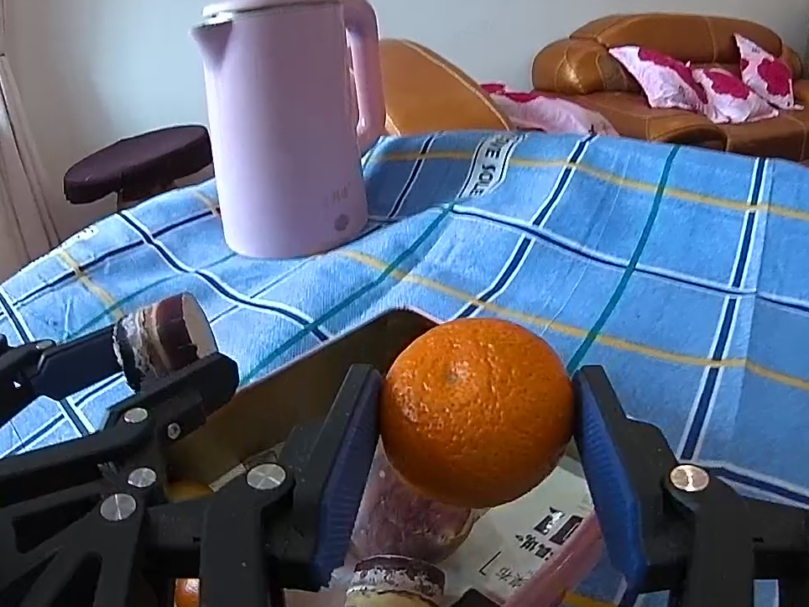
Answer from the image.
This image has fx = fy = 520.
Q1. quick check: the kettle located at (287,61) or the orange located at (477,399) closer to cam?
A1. The orange

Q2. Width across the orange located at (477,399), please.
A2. 4.3 cm

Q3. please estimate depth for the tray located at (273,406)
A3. 22.3 cm

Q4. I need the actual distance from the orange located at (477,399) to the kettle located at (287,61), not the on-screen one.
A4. 33.6 cm

